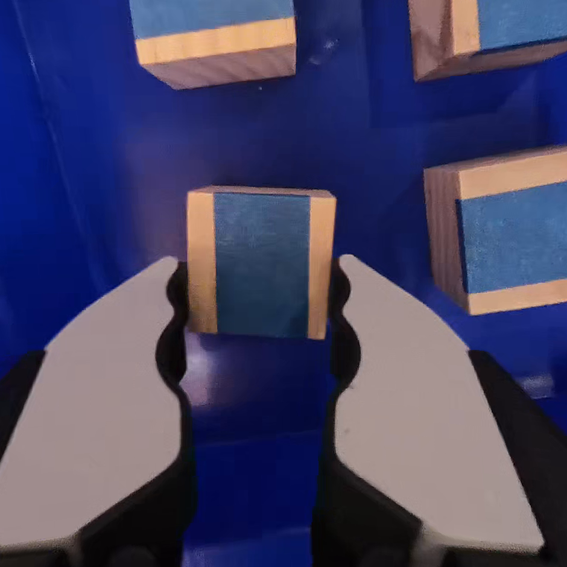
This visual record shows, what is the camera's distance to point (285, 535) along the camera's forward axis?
0.139 meters

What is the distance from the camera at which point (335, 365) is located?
0.358ft

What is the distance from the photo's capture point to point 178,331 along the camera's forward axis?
0.102 metres

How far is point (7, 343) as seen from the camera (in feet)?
0.402

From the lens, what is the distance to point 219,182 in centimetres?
16.4

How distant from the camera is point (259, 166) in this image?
163mm

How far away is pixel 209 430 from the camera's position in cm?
18.3

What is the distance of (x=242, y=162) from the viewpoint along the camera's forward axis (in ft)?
0.533

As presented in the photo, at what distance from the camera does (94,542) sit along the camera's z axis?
0.198ft
